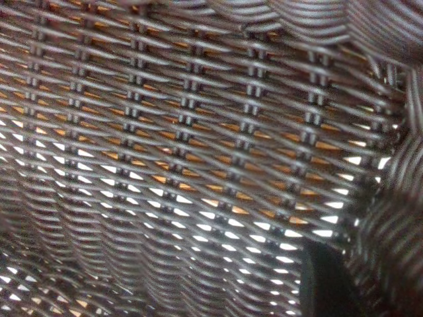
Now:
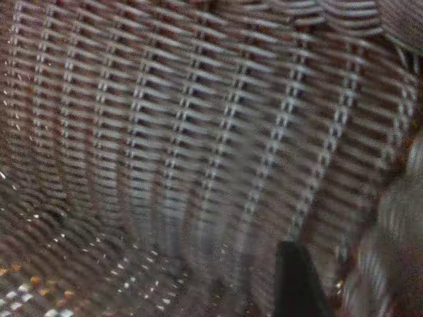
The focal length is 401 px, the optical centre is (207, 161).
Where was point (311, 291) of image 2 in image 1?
on the gripper
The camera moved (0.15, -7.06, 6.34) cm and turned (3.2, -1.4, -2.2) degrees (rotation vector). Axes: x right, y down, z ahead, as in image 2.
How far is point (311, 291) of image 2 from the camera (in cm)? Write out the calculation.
In image 1: it moves with the camera, so can't triangulate
Estimated depth ≈ 9.4 cm
